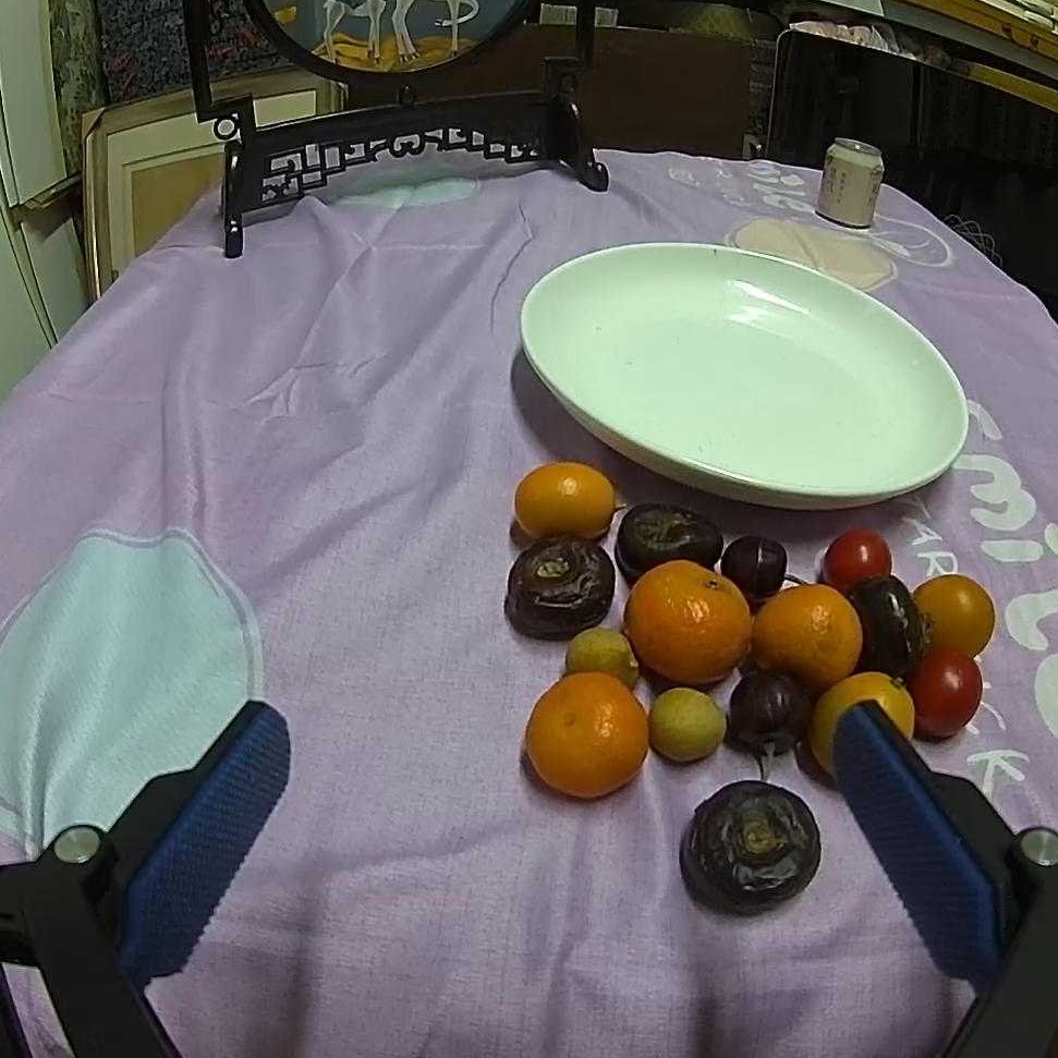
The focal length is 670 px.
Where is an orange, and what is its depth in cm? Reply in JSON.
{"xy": [585, 744], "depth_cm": 18.7}
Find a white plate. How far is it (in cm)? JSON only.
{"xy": [749, 375], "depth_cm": 37.1}
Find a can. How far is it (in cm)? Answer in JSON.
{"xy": [851, 183], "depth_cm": 59.0}
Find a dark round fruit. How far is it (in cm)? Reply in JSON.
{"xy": [749, 852], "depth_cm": 16.5}
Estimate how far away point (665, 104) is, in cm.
115.9
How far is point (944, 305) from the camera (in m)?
0.483
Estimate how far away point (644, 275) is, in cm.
42.6
